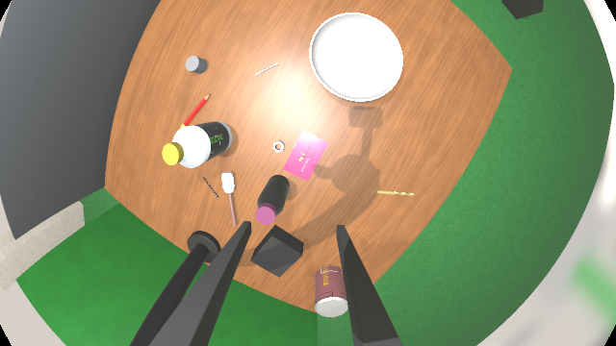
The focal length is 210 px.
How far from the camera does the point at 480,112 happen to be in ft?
1.191

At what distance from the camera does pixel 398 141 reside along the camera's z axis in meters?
0.392

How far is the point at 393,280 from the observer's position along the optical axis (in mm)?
1442

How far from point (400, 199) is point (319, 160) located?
198 millimetres

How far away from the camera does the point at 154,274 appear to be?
0.462 meters

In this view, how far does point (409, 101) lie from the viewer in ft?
1.205

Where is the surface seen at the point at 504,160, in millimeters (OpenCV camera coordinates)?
(1496, -91, 1134)

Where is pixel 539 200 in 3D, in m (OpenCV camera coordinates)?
(2.340, 0.277, 1.226)

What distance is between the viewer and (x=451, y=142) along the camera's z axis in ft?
1.270

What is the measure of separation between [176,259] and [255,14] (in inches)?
27.91

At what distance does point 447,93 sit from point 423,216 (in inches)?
11.02

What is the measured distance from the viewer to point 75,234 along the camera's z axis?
34.2 centimetres

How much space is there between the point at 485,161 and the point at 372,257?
1317 mm

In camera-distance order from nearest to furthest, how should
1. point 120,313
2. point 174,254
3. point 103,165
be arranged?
point 120,313
point 103,165
point 174,254

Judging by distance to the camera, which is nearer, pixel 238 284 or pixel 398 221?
pixel 398 221

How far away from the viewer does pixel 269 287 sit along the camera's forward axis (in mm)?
513

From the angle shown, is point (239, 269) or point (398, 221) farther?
point (239, 269)
